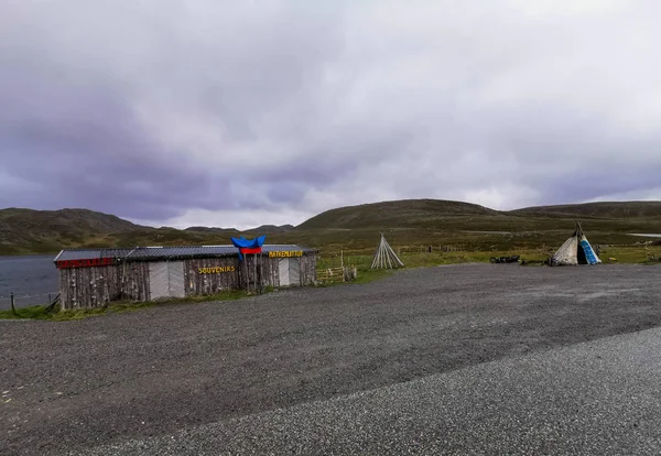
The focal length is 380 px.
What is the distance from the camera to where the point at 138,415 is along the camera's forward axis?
7.82 m

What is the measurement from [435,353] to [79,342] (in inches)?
525

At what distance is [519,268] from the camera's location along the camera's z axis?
40.8 metres

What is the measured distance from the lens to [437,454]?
607 cm

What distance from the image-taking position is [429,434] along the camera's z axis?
22.0 ft

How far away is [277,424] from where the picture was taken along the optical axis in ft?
23.7

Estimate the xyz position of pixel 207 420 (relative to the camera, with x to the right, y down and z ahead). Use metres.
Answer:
(-2.44, 3.82, 7.52)

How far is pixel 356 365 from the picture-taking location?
10531 mm

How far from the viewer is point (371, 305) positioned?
2023 centimetres

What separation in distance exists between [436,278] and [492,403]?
26068 millimetres

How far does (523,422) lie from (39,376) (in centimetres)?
1241

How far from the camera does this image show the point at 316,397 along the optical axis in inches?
333

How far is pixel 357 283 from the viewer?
31.8 metres

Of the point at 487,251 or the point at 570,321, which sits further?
the point at 487,251

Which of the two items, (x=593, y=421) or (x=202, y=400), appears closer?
(x=593, y=421)

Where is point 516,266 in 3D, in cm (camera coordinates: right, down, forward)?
(2138, 438, 4356)

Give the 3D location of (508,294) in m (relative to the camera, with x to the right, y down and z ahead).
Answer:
(10.52, 3.94, 22.38)

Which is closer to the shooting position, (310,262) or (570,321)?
(570,321)

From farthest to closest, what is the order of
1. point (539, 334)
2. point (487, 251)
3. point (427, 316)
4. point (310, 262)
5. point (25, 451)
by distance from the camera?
point (487, 251)
point (310, 262)
point (427, 316)
point (539, 334)
point (25, 451)

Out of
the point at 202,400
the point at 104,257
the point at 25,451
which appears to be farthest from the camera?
the point at 104,257

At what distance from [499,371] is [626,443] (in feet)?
11.2

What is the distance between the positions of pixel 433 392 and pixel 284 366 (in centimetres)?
421

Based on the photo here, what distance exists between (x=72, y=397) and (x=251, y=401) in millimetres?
4503
